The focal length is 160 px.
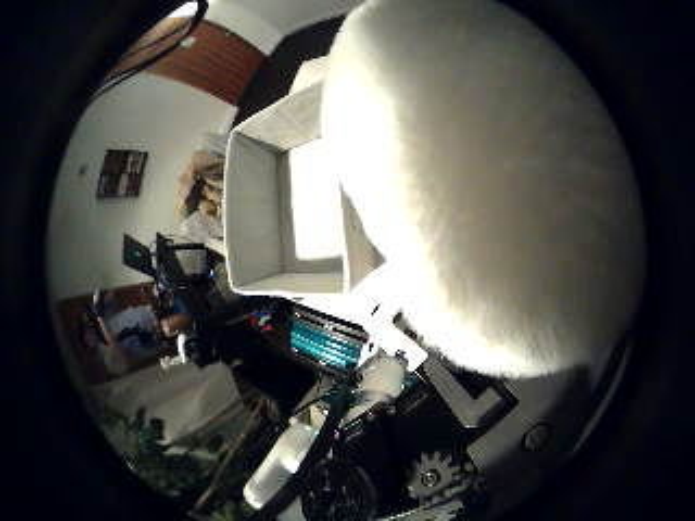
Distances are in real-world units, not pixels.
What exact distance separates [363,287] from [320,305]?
12.0 cm

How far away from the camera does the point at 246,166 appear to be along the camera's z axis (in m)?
0.291

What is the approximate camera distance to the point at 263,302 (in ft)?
3.146

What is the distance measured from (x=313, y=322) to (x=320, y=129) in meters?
0.507

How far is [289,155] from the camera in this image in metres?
0.370

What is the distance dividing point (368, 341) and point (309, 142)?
20.56 inches

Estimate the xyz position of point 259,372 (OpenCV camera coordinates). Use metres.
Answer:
(-0.762, 1.041, 1.171)

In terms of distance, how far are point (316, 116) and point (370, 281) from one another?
0.353m

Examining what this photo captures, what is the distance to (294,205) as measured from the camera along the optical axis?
377mm

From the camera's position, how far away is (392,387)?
0.895 ft

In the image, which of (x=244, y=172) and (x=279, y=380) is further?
(x=279, y=380)

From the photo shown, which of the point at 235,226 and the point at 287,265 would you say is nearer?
the point at 235,226

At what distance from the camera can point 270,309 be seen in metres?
1.067

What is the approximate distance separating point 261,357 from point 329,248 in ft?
5.463

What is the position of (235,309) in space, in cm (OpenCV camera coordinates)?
(-57.7, 28.1, 74.8)

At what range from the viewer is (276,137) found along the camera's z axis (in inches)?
11.91

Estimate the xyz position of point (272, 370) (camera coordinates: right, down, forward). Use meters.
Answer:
(-0.663, 1.049, 1.246)

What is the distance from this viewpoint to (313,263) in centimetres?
37.1

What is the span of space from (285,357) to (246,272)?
158.9cm

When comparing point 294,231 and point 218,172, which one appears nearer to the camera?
point 294,231

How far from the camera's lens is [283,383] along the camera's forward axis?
112.0cm

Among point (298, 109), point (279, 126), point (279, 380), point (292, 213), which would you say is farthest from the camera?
point (279, 380)

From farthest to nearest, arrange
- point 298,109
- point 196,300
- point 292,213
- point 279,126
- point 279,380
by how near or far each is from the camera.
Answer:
point 279,380
point 196,300
point 292,213
point 279,126
point 298,109
